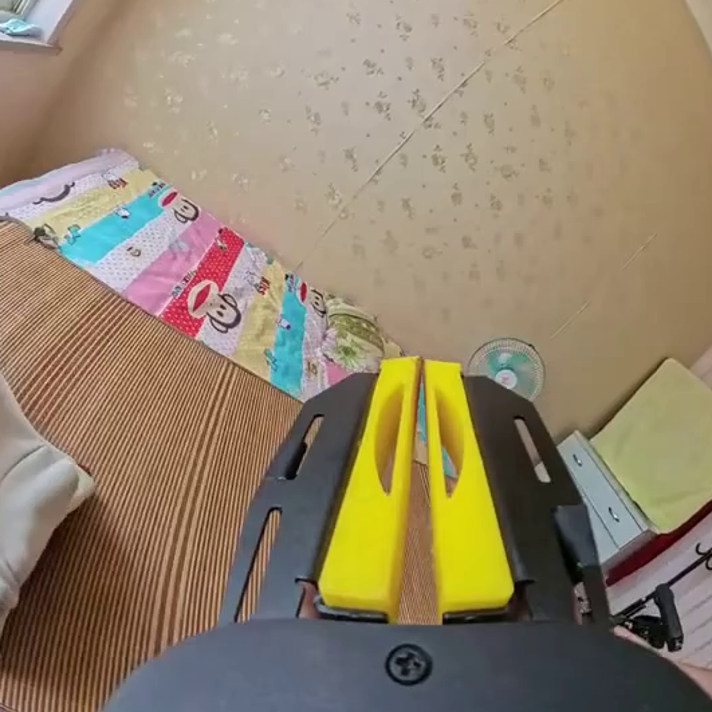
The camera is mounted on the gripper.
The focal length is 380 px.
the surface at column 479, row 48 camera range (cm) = 137
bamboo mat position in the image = column 166, row 463
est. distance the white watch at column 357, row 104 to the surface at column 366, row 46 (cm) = not visible
